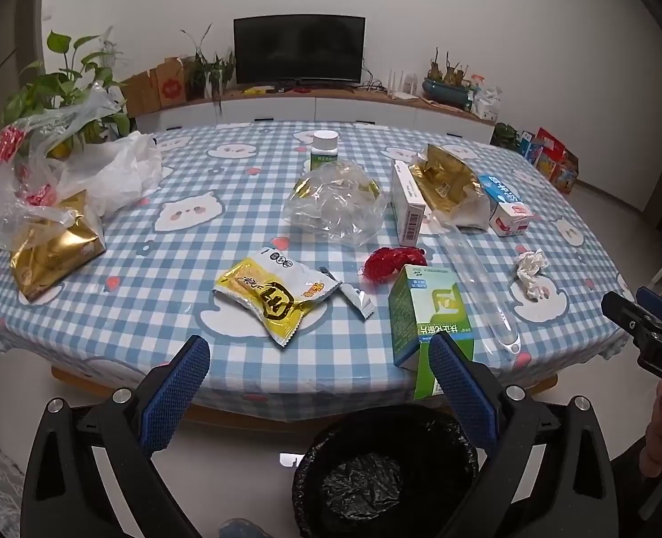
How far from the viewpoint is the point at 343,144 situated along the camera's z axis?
520 millimetres

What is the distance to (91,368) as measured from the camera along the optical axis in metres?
0.201

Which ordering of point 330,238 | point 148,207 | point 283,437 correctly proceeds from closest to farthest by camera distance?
point 330,238
point 148,207
point 283,437

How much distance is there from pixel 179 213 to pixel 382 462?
618 mm

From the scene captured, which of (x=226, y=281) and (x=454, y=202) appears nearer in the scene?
(x=226, y=281)

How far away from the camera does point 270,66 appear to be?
1.238 meters

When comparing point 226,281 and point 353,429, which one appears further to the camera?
point 353,429

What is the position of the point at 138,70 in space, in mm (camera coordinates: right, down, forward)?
(-1269, -1325, 1135)

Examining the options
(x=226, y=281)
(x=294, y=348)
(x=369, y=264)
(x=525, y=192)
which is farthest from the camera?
(x=525, y=192)

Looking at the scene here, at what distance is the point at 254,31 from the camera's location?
3.453ft

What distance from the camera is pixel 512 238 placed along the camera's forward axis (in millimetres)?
358

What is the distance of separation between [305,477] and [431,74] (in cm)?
190.2

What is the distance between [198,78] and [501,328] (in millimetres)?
1689

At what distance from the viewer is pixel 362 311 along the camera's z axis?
0.837 feet

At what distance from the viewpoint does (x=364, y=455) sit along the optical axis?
1.648 feet

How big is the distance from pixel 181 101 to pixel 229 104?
30.2 centimetres

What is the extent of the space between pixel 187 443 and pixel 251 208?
56.9 cm

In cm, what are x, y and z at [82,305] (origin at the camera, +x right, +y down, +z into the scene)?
(-28.8, 4.5, 22.4)

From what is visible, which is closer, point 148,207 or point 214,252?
point 214,252

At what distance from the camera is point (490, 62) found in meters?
1.228

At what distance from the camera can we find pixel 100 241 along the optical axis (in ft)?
0.880

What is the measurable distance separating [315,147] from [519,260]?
323mm

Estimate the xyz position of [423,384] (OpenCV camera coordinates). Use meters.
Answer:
(0.069, 0.086, 0.185)
